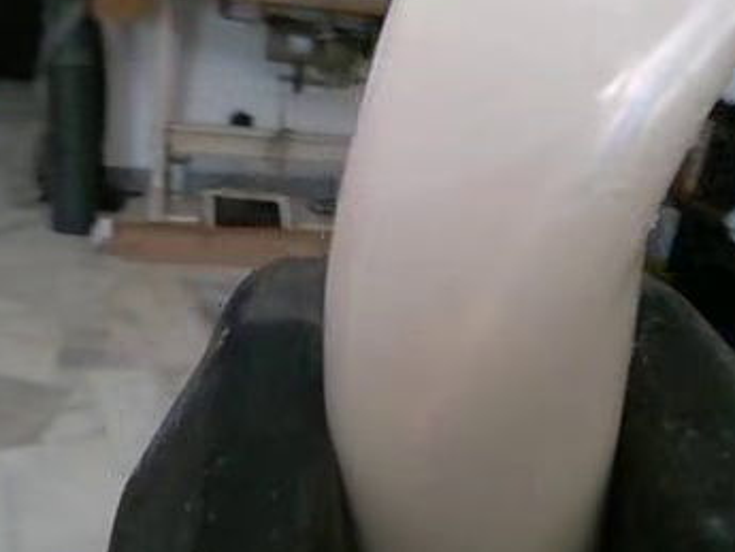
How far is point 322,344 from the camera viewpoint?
65 millimetres

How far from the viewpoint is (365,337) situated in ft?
0.190

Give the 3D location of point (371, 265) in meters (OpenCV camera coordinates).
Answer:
(0.000, -0.001, 0.058)

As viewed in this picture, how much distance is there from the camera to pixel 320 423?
6.3cm

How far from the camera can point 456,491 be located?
0.193ft

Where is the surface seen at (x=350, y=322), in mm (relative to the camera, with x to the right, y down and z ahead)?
(-1, 3, 59)

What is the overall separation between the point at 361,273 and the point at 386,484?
0.59 inches

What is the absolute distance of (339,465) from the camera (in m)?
0.062

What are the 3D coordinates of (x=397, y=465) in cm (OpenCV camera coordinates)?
(0.2, 1.3, 5.9)

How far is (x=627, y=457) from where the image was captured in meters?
0.063

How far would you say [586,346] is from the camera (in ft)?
0.183

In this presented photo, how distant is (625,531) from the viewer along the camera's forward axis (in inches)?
2.40

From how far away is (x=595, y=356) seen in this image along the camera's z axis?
0.056m
